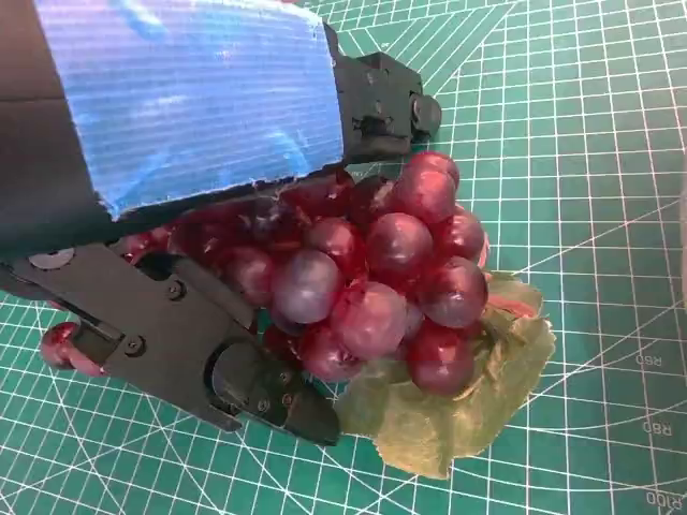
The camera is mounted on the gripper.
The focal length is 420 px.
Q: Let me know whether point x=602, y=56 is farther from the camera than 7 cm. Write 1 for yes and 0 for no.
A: 1
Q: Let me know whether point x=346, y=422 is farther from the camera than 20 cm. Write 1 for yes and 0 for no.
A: 0
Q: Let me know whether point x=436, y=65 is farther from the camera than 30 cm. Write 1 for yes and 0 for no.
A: 0
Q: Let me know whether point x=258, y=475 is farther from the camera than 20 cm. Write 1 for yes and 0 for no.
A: 0
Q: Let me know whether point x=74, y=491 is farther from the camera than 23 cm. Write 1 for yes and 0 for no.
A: 0
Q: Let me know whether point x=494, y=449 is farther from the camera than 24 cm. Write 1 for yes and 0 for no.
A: 0
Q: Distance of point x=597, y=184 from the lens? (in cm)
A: 13.9
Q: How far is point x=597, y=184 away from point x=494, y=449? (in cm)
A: 9.2
